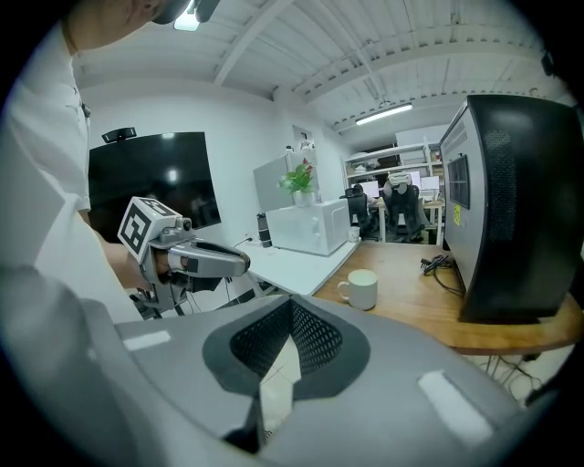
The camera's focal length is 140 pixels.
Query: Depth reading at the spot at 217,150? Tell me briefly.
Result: The scene depth at the spot at 217,150 is 1.17 m.
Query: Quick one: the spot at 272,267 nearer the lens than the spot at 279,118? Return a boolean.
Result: True
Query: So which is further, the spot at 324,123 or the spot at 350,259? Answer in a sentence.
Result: Comparing the spot at 350,259 and the spot at 324,123, the more distant object is the spot at 324,123.
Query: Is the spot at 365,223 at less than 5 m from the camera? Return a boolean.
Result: True
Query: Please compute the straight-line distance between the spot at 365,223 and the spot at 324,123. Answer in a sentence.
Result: The distance of the spot at 365,223 from the spot at 324,123 is about 2.35 m.
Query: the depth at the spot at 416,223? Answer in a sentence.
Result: The distance from the camera to the spot at 416,223 is 1.46 m.
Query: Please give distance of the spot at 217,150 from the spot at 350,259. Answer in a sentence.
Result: The spot at 350,259 lies at a distance from the spot at 217,150 of about 1.51 m.
